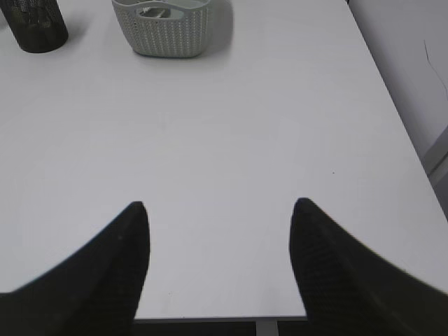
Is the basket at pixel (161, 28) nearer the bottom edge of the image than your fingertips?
no
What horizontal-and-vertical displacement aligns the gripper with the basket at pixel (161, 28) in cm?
left 7.6 centimeters, then up 3.6 centimeters
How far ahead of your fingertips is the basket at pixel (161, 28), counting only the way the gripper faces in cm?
41.1 centimeters
